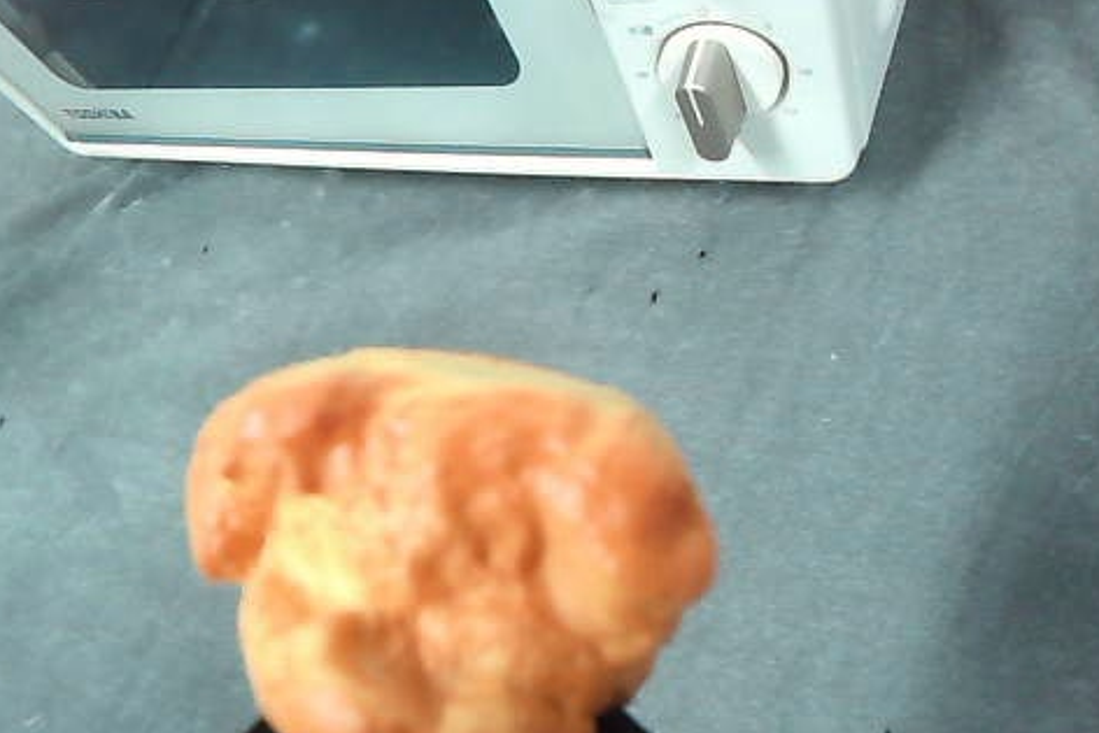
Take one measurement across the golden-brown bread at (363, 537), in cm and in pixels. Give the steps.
Actual size ≈ 4.3 cm
Edges: (197, 447), (637, 685)
Apparent size = √((637 - 197)² + (685 - 447)²) = 500 px
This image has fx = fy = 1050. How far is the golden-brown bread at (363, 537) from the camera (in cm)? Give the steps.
Distance = focal length · actual size / apparent size = 1050 · 4.3 / 500 = 9.0 cm
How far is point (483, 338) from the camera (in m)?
0.393
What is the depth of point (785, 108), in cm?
30.4
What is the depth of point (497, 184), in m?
0.422
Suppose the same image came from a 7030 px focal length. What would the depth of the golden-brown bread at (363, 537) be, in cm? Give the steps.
Distance = focal length · actual size / apparent size = 7030 · 4.3 / 500 = 60.5 cm
